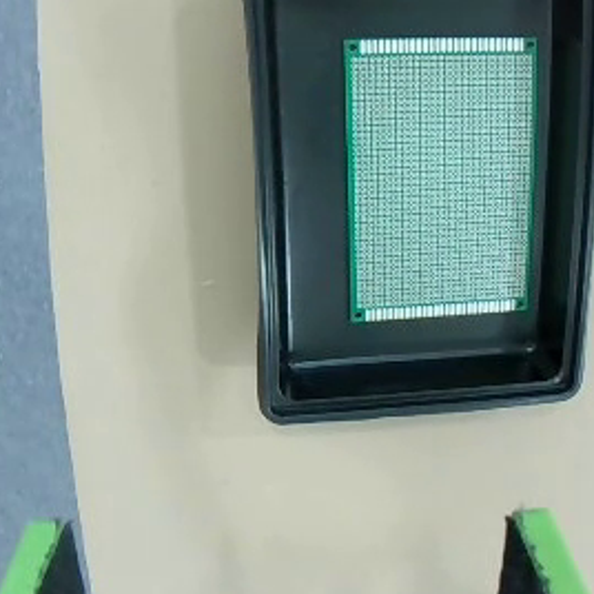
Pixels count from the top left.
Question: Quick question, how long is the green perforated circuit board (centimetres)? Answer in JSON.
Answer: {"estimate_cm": 11.8}

